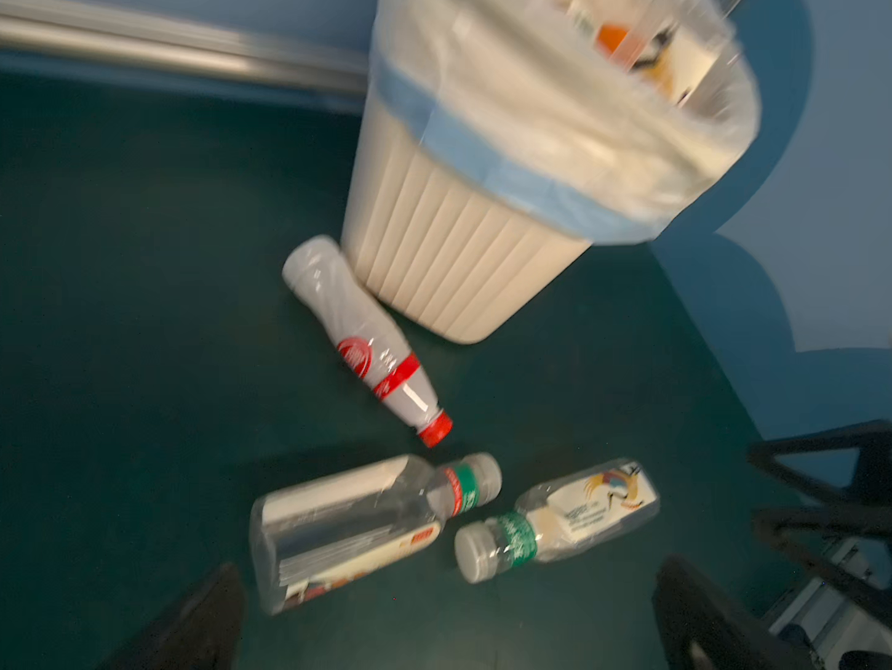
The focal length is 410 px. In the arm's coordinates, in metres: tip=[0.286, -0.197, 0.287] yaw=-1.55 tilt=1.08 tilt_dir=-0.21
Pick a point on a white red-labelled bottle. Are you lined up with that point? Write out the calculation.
White red-labelled bottle: pixel (366, 337)
Spot straight below the gripper: (307, 598)
Offset right in the image: about 0.020 m
Offset up in the image: about 0.185 m
Image right, in the arm's axes = (cos(yaw), sin(yaw)) = (cos(-1.55), sin(-1.55)) = (0.021, -1.000)
Image up, in the arm's axes = (-sin(yaw), cos(yaw)) = (1.000, 0.021)
Move = offset right * image right + offset up * image up = 0.020 * (0.021, -1.000) + 0.185 * (1.000, 0.021) = (0.185, -0.016) m
New position = tip + move = (0.286, -0.197) + (0.185, -0.016) = (0.471, -0.213) m
Distance to move = sqrt(0.185^2 + (-0.016)^2) = 0.186 m
Lined up (within 0.02 m)? 0.186 >= 0.02, so no
